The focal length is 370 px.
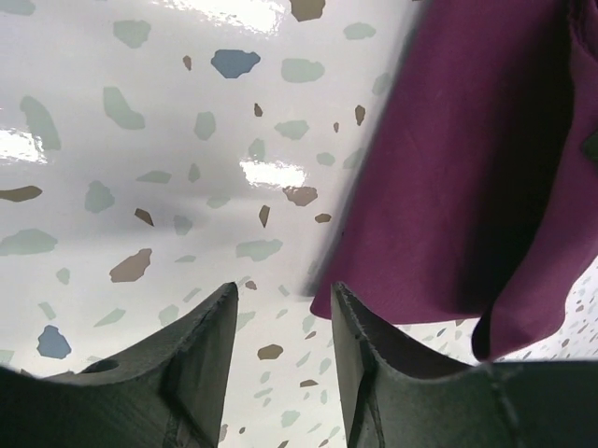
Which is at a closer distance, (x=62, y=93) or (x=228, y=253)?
(x=62, y=93)

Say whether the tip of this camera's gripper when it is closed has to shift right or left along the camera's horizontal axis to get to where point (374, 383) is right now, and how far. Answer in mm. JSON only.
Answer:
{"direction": "right", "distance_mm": 22}

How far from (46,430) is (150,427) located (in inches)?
0.89

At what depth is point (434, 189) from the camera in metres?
0.201

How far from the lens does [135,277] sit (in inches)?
6.81

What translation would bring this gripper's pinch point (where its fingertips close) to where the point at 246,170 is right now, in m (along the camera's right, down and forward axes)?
(-0.020, -0.051, 0.023)

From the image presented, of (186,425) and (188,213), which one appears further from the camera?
(188,213)

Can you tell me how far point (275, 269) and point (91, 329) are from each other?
9.7 cm

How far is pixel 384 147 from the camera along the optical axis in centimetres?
19.2

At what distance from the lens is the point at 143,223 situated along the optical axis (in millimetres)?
162

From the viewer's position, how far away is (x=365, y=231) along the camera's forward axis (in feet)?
0.669

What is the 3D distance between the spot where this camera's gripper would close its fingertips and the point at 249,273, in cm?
5.9

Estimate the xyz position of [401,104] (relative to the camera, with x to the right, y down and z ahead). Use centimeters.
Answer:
(4.9, -6.2, 18.4)

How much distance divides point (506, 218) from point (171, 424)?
0.224m

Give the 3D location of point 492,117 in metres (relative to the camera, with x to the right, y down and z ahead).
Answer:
(0.101, -0.059, 0.195)

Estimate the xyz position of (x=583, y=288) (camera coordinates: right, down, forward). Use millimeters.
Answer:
(344, 76, 444)

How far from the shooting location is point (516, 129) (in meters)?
0.203

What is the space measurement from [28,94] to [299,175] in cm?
11.2

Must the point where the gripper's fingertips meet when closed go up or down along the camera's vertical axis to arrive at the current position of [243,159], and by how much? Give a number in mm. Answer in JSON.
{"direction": "up", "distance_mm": 56}

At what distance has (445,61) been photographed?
0.172m

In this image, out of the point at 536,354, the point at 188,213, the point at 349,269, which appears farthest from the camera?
the point at 536,354

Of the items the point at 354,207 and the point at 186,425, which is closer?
the point at 186,425

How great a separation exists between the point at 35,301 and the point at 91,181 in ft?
0.201

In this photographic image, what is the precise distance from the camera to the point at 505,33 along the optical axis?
0.176 meters

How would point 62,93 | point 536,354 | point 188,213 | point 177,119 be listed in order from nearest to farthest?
point 62,93 < point 177,119 < point 188,213 < point 536,354

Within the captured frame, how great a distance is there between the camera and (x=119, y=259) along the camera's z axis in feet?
0.542

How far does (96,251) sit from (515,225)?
0.239 metres
